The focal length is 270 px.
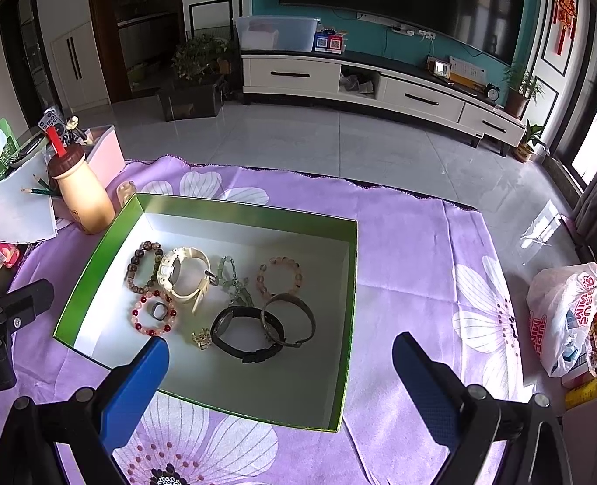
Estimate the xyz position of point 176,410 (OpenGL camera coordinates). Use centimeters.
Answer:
(-12.0, -16.6, -20.8)

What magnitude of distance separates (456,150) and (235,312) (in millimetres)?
1819

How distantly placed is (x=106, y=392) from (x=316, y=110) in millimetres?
1828

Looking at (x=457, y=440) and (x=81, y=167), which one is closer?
(x=457, y=440)

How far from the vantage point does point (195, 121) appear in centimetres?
149.9

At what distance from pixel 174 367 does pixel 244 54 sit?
1.684 m

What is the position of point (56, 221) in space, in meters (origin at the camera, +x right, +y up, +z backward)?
(-0.445, 0.049, -0.348)

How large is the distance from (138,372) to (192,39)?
2.061 meters

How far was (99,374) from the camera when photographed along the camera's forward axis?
0.214 metres

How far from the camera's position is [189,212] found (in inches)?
12.10

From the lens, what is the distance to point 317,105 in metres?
1.617

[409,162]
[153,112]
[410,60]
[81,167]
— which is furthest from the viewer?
[153,112]

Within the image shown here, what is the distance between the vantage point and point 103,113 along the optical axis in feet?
5.743

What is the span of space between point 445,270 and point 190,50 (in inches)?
73.79

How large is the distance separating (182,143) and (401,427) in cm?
154.1

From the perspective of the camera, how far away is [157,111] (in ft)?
5.370

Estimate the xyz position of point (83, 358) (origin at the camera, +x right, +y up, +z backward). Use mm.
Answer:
(-254, -134, -221)

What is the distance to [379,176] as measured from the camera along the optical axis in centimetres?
121.1

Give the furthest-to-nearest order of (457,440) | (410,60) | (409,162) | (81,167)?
(410,60) → (409,162) → (81,167) → (457,440)

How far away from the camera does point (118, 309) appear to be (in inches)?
10.49

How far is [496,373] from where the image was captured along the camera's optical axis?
24.2 cm

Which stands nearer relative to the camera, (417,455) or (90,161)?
(417,455)

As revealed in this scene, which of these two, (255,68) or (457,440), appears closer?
(457,440)
